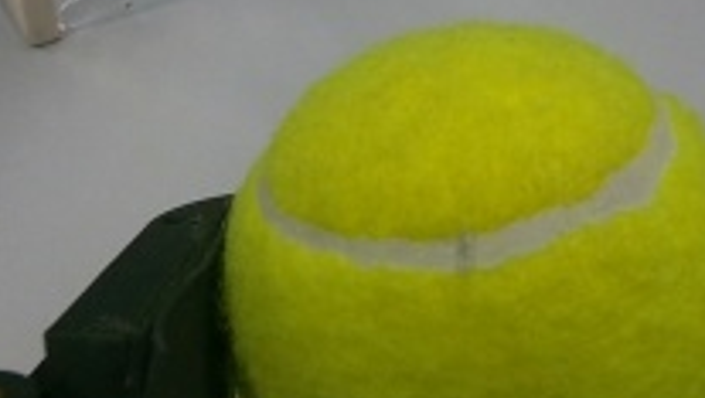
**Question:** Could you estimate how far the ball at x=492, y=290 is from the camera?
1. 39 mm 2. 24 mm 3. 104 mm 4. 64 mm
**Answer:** 4

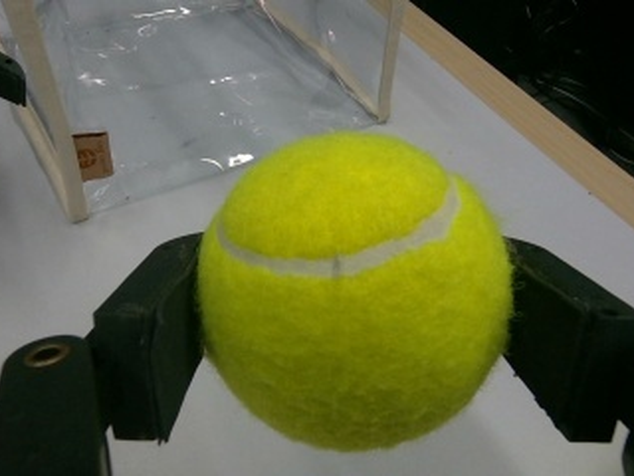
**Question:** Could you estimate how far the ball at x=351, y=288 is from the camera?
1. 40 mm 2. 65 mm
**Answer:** 2

